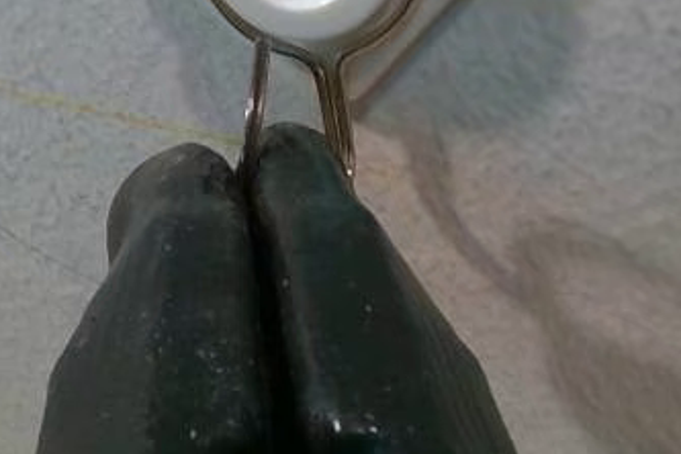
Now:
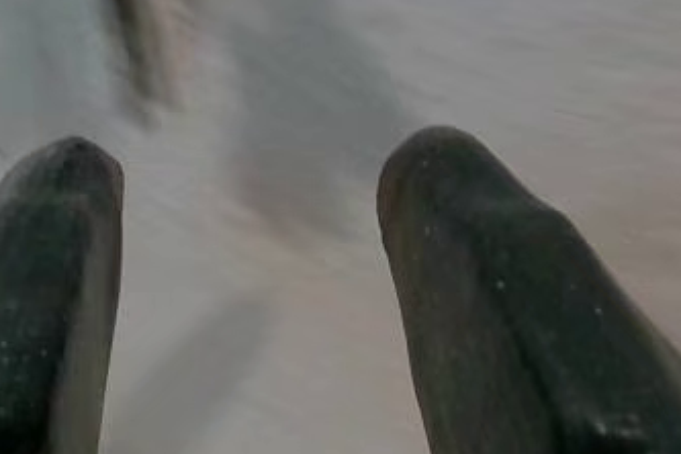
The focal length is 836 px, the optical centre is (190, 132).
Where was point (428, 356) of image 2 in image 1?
on the gripper
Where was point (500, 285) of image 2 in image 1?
on the gripper
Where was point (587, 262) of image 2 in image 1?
on the gripper
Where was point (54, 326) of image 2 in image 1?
on the gripper
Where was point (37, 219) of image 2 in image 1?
on the gripper
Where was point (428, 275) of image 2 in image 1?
on the gripper
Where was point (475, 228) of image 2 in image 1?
on the gripper
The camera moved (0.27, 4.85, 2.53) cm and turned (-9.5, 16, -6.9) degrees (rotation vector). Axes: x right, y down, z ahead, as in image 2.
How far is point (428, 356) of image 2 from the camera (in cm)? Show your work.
Same point in image 1: it moves with the camera, so can't triangulate
Depth ≈ 8.4 cm
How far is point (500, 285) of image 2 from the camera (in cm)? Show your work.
Same point in image 1: it moves with the camera, so can't triangulate
Depth ≈ 7.2 cm
